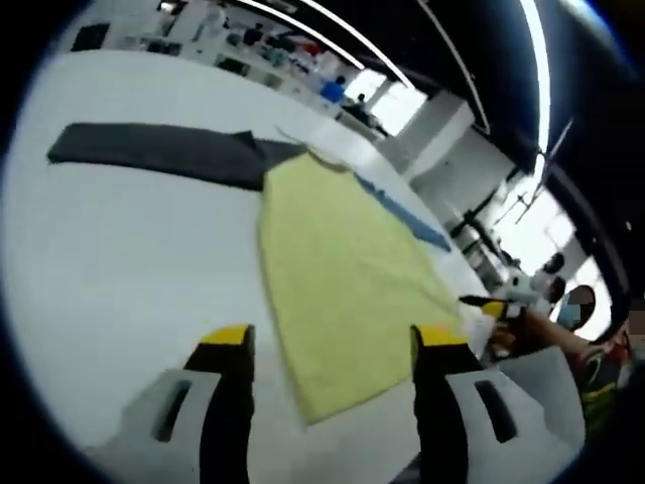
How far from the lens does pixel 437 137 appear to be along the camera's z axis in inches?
135.96

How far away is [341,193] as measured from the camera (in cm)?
36.8

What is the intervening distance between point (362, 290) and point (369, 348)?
0.067 metres

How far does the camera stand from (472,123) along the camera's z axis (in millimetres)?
3771

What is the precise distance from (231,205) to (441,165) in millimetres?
5191

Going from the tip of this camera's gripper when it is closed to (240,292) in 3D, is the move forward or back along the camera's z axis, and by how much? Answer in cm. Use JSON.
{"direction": "forward", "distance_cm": 2.3}

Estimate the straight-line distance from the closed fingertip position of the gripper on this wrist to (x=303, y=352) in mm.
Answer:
43

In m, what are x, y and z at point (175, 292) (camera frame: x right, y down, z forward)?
(-0.105, 0.038, 0.113)

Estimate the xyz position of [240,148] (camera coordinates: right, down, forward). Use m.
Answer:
(-0.134, -0.130, 0.278)

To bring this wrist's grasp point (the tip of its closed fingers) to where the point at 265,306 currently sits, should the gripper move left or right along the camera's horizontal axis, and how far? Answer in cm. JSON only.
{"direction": "left", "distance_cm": 4.8}

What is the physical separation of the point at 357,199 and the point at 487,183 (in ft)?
15.642

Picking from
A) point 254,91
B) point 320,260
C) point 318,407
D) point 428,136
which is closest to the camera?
point 318,407

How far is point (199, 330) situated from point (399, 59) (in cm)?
581.8

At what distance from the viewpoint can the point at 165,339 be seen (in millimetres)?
89

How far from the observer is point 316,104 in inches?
81.32

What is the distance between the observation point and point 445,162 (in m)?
4.267

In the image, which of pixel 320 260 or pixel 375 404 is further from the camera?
pixel 320 260

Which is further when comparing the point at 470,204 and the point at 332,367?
the point at 470,204

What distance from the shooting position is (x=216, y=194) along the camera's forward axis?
7.74 inches

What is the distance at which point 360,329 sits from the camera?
19.0 cm

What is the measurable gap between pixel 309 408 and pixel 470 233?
231.3 centimetres

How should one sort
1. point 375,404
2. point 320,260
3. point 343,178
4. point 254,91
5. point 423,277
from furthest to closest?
1. point 254,91
2. point 343,178
3. point 423,277
4. point 320,260
5. point 375,404

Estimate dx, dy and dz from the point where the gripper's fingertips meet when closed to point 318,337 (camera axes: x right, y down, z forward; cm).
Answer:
(-0.7, 3.0, 3.4)

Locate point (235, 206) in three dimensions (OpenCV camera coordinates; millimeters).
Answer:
(-99, -32, 204)

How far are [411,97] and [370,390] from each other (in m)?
5.952

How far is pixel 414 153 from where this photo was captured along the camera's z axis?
3.719 m
